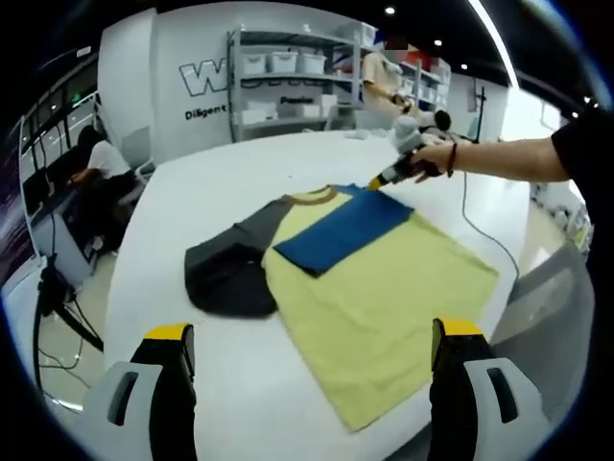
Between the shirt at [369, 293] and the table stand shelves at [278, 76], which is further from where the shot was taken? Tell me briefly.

It's the table stand shelves.

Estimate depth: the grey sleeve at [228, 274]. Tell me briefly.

It's about 10.6in away.

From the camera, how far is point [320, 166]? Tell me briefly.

About 25.2in from the camera.

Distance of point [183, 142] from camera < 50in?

No.

